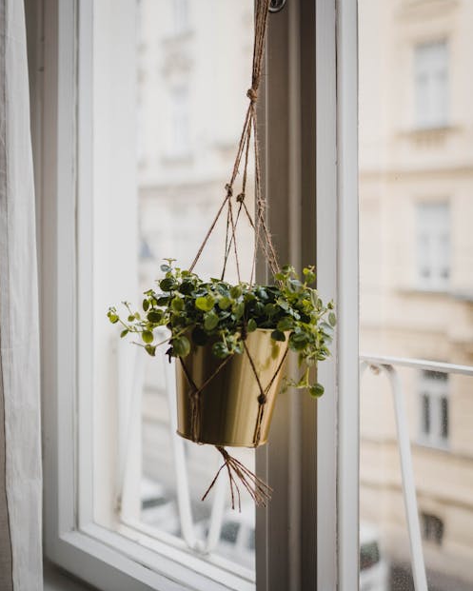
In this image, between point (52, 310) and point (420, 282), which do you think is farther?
point (420, 282)

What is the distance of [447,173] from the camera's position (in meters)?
3.16

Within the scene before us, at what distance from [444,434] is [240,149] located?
1.21 m

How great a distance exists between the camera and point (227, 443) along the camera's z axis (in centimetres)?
67

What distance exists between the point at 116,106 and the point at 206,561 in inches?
49.6

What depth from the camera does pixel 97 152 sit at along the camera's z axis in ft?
4.77

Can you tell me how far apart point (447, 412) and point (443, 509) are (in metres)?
0.44

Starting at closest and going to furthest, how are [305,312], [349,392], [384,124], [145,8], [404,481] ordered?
[305,312] → [349,392] → [404,481] → [384,124] → [145,8]

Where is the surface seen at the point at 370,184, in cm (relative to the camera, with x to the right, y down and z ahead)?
(35, -29, 135)

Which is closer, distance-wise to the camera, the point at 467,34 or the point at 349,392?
the point at 349,392

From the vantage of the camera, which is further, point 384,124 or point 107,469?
point 384,124

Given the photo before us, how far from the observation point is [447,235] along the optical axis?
2.67 meters

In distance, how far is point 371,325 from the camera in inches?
55.9

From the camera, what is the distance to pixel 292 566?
862 mm

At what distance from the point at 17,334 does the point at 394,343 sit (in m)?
1.53

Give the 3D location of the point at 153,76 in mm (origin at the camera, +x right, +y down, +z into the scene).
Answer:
(-565, -1494, 3576)

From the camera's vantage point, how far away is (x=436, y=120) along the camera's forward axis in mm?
2819

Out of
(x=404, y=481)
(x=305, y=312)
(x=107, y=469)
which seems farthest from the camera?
(x=107, y=469)

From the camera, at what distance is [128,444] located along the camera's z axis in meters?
1.50

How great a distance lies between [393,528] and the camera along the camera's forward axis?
1.43m

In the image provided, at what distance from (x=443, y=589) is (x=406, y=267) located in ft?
5.01

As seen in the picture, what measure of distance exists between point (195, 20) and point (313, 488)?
326 centimetres

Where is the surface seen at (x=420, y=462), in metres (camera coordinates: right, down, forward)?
(0.59, 0.54, 1.69)
